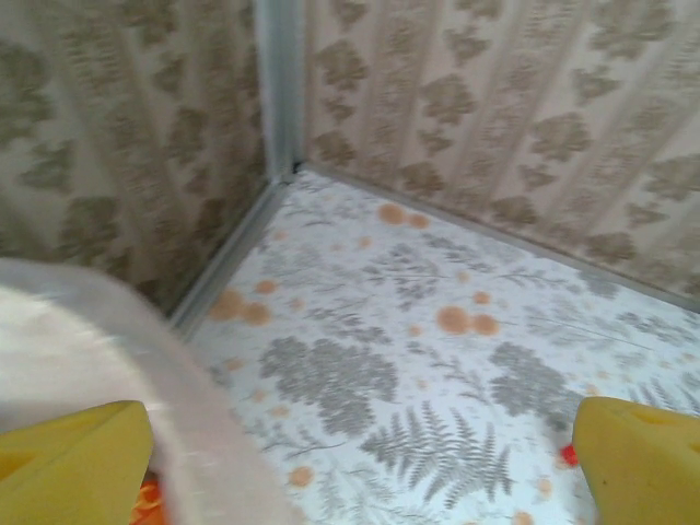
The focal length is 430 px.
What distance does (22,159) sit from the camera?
28.9 cm

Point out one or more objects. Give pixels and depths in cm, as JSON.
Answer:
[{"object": "bin", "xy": [164, 372], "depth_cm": 16.4}]

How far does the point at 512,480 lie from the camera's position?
1.422 feet

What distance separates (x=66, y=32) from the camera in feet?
0.933

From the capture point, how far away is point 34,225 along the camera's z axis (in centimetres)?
31.6

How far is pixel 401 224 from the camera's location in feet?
2.011

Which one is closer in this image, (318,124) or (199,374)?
(199,374)

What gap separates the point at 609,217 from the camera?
56.0 cm

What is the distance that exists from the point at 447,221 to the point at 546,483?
351mm

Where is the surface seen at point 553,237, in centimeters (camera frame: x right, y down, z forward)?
(29.4, -3.7, 62.3)

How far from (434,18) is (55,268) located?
1.444 feet

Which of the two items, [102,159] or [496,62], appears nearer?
[102,159]

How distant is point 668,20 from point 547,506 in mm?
476

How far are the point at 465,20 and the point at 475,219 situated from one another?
0.946 feet

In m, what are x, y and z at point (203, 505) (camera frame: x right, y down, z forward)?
(-0.049, 0.080, 0.139)

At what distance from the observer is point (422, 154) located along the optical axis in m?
0.600

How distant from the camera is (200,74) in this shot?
434 millimetres

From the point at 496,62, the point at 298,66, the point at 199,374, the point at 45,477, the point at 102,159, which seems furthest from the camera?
the point at 298,66
